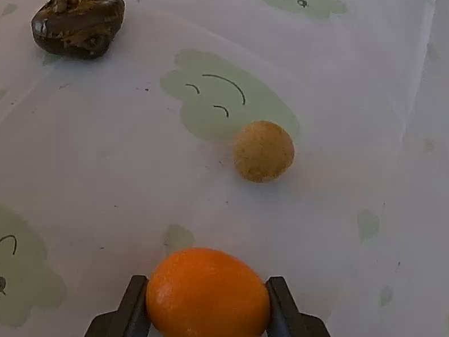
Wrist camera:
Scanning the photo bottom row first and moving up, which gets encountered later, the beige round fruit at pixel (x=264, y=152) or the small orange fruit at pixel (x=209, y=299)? The beige round fruit
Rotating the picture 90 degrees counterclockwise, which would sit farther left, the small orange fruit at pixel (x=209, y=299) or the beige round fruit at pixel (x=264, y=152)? The beige round fruit
